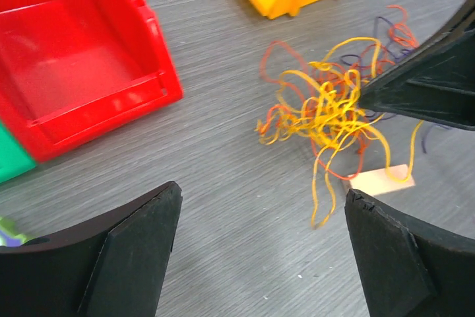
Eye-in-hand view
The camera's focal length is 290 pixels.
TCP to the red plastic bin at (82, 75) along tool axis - 0.147 m
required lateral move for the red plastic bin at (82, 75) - left
